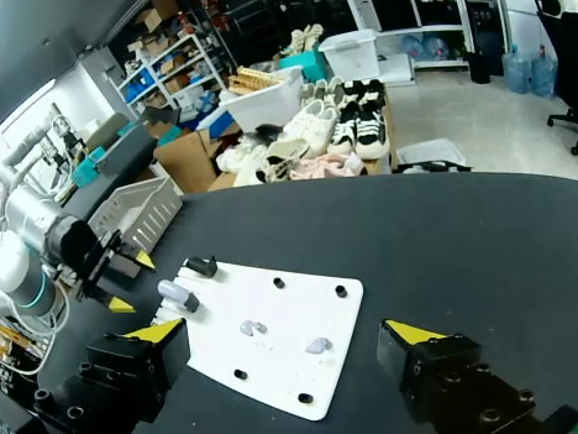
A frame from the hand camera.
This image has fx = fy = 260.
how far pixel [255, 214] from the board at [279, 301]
18.6 centimetres
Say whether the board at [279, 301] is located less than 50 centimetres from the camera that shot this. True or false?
true
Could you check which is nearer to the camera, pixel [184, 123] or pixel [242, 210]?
pixel [242, 210]
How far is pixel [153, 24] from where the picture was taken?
258.0 centimetres
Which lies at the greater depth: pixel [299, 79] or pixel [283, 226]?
pixel [299, 79]
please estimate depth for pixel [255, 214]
44.6 centimetres
